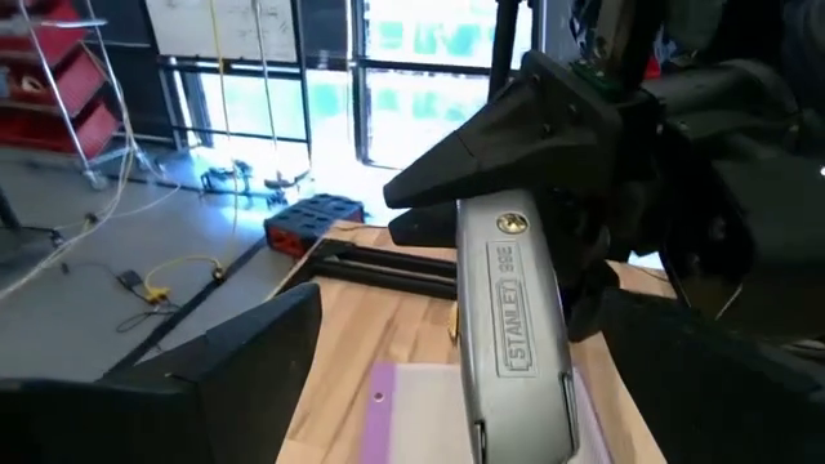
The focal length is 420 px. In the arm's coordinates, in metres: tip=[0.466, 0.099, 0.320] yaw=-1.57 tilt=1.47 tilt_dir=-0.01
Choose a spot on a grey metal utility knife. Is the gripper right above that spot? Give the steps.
Grey metal utility knife: pixel (517, 321)
Going straight down, the gripper lands at: (454, 308)
Offset right in the image ≈ 0.016 m
Offset up in the image ≈ -0.005 m
Image right, in the arm's axes = (cos(yaw), sin(yaw)) = (cos(-1.57), sin(-1.57)) = (0.001, -1.000)
Image up, in the arm's axes = (-sin(yaw), cos(yaw)) = (1.000, 0.001)
Move = offset right * image right + offset up * image up = 0.016 * (0.001, -1.000) + (-0.005) * (1.000, 0.001) = (-0.005, -0.016) m
Goal = tip + move = (0.466, 0.099) + (-0.005, -0.016) = (0.461, 0.083) m
Length of the move = sqrt((-0.005)^2 + (-0.016)^2) = 0.017 m
Lined up (within 0.02 m)? 0.017 < 0.02, so yes
